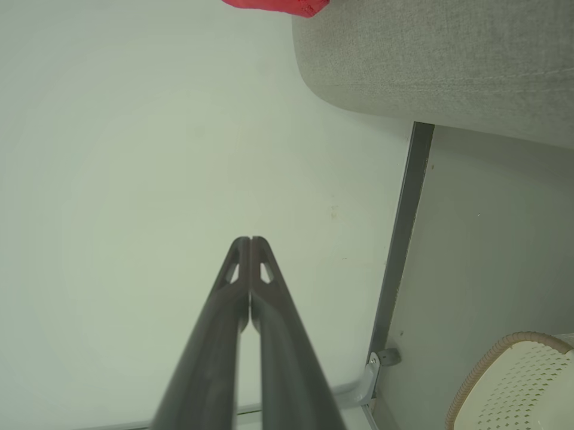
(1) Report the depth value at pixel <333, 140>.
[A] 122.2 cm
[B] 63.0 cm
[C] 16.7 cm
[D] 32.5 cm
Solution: B
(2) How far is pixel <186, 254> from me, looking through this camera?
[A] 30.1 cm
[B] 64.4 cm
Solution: B
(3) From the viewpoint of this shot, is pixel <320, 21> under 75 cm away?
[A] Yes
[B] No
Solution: A
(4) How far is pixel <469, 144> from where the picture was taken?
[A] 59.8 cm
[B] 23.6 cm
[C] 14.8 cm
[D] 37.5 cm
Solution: A
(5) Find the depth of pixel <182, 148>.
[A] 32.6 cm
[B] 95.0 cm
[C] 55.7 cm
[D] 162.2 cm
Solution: C
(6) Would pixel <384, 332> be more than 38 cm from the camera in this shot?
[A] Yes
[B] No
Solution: A
